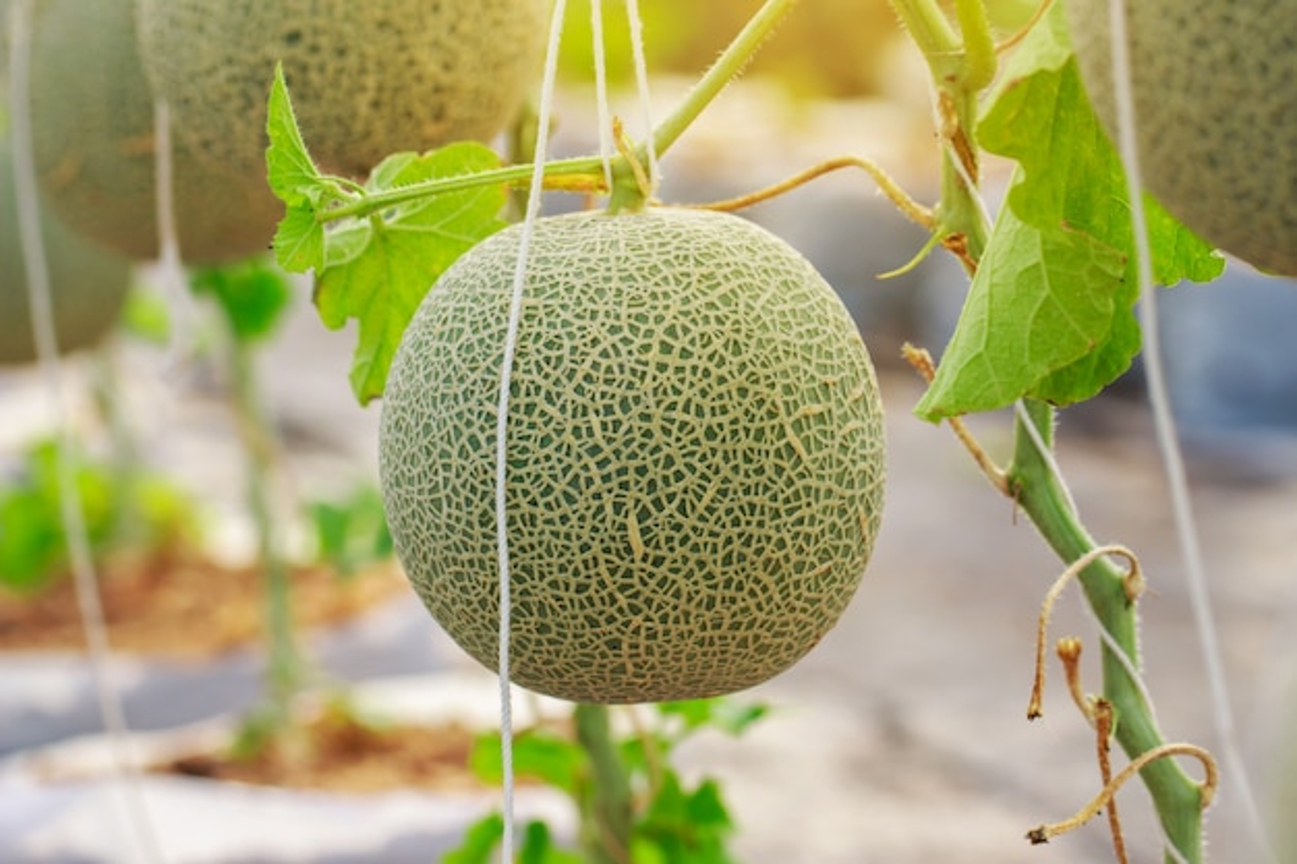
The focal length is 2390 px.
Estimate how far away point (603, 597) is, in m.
0.67
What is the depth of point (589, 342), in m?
0.67
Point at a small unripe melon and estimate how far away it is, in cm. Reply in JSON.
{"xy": [637, 454], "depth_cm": 66.9}
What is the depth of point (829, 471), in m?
0.69
